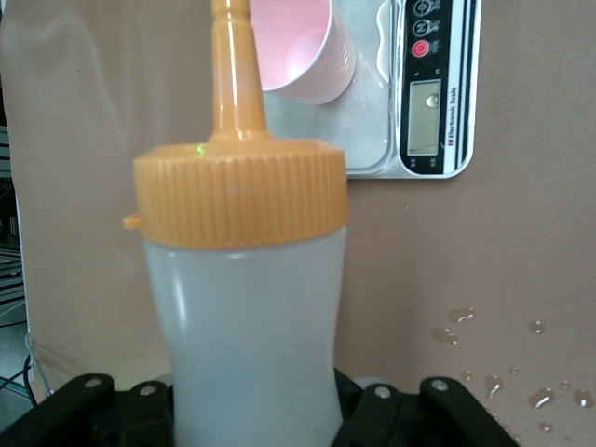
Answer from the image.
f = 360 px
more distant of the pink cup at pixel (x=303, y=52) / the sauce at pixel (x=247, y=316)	pink cup
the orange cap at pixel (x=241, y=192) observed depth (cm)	7.6
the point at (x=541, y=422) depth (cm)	27.3
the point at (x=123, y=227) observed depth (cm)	44.4
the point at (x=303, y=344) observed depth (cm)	9.0
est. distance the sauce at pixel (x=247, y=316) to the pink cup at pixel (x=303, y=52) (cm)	26.0
